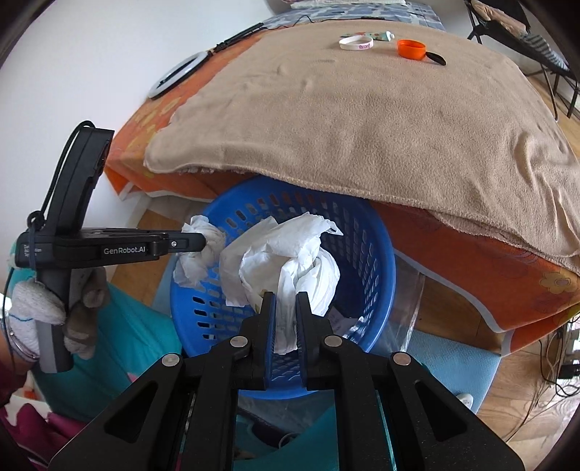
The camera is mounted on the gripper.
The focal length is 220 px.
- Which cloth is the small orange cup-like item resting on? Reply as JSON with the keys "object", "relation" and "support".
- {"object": "small orange cup-like item", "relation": "on", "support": "tan cloth"}
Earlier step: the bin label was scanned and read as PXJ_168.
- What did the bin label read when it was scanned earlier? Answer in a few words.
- It read PXJ_168.
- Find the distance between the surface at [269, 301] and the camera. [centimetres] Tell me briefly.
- The surface at [269, 301] sits about 10.6 centimeters away.
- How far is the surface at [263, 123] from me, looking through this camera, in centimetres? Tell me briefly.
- I'd say 21.7 centimeters.
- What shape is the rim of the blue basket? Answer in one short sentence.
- The rim of the blue basket is round.
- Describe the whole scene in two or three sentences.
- A black gripper reaches in from the bottom of the view, and another black robot arm comes in from the left near a gloved hand. Crumpled white material is in front of a blue basket. Behind it is a surface with a tan cloth over an orange patterned one, with a few small items on top.
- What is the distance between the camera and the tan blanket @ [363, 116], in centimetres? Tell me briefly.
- Estimated at 18.0 centimeters.
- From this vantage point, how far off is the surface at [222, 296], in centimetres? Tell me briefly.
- The surface at [222, 296] sits about 31.5 centimeters away.
